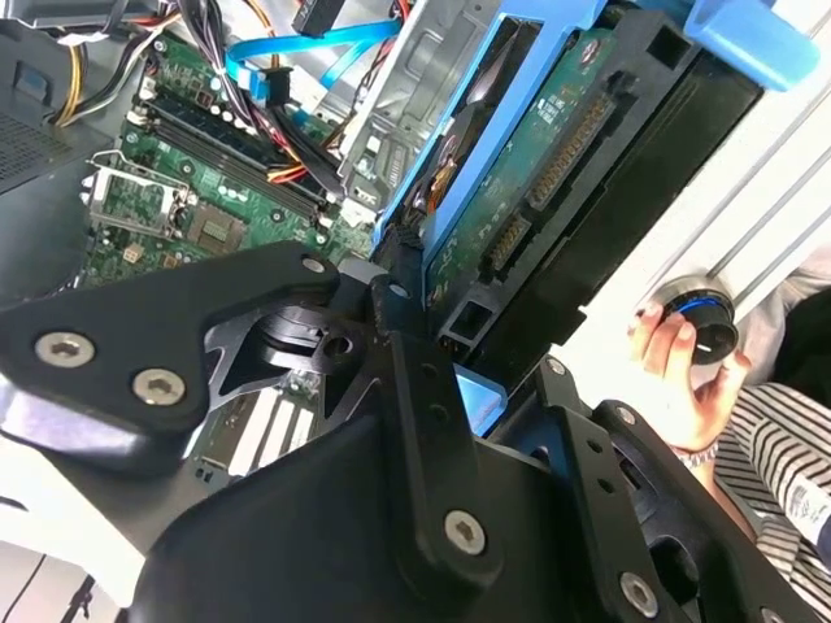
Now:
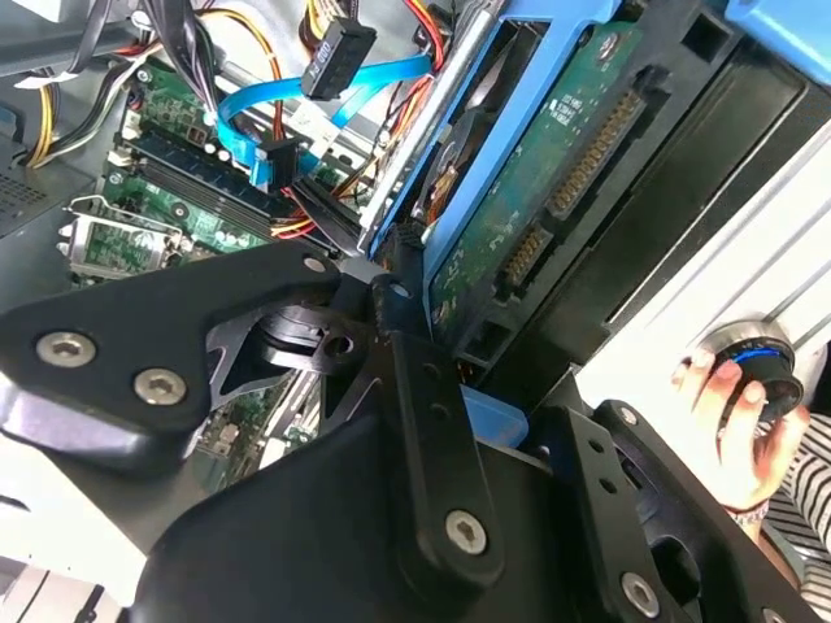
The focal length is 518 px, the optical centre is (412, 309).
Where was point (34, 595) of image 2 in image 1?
[28, 580]
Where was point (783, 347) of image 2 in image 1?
[723, 298]
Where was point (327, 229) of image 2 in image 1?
[317, 172]
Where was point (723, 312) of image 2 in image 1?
[671, 268]
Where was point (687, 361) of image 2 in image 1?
[640, 313]
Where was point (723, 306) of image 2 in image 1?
[671, 263]
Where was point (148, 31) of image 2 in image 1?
[166, 4]
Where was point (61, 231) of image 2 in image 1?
[84, 182]
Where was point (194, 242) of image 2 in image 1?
[199, 196]
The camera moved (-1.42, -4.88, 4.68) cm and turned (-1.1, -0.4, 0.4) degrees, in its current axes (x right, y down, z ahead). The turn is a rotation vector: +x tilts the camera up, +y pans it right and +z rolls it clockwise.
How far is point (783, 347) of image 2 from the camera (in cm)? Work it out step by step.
Match in image 1: (723, 298)
Lens distortion: small
Corrected for the turn = (723, 298) rotated by (1.1, 0.4, -0.4) degrees = (728, 286)
Parallax in y = 286 - 347 = -61 px
Pixels from centre = 286 - 309 = -23 px
Depth = (focal length · move down - pixels from centre · move ahead) / parallax = (518 · (-4.88) - (-23) · 4.68) / (-61) = (-2527.84 - (-107.64)) / (-61) = -2420.2 / (-61) = 39.7 cm
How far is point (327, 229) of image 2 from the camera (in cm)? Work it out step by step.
Match in image 1: (317, 172)
Lens distortion: small
Corrected for the turn = (317, 172) rotated by (1.1, 0.4, -0.4) degrees = (319, 162)
Parallax in y = 162 - 229 = -67 px
Pixels from centre = 162 - 309 = -147 px
Depth = (focal length · move down - pixels from centre · move ahead) / parallax = (518 · (-4.88) - (-147) · 4.68) / (-67) = (-2527.84 - (-687.96)) / (-67) = -1839.88 / (-67) = 27.5 cm
